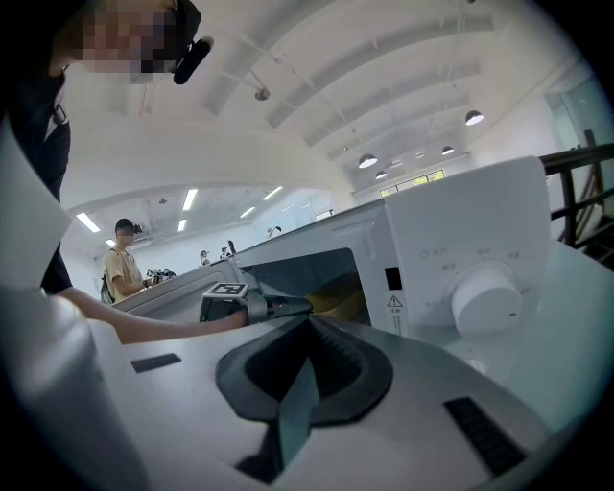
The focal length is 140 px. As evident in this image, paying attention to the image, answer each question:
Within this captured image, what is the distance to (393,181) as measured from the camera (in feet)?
17.170

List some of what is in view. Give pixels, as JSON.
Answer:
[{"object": "control knob", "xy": [486, 300]}, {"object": "person", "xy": [123, 264]}, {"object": "container", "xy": [342, 298]}]

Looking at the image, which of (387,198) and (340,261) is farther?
(340,261)

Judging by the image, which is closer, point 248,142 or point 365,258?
point 365,258

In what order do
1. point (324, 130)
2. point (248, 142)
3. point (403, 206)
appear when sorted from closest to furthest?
point (403, 206) → point (248, 142) → point (324, 130)

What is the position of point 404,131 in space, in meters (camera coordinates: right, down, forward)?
(3.135, -3.697, 3.506)

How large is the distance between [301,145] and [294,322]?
4642 millimetres

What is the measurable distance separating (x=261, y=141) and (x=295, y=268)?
133.68 inches

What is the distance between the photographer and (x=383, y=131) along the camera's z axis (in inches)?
142.47

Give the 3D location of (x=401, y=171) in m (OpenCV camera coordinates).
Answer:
(3.741, -2.962, 4.883)

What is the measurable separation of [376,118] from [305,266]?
4.863 metres

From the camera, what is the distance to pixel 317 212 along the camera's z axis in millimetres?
5255

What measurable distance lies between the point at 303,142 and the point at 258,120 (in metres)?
1.557

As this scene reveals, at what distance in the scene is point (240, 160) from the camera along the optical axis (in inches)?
90.03

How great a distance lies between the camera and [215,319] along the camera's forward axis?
190 millimetres

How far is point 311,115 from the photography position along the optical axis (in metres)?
2.854

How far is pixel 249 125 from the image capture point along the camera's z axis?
248.7cm

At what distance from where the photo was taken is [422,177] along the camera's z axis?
185.21 inches
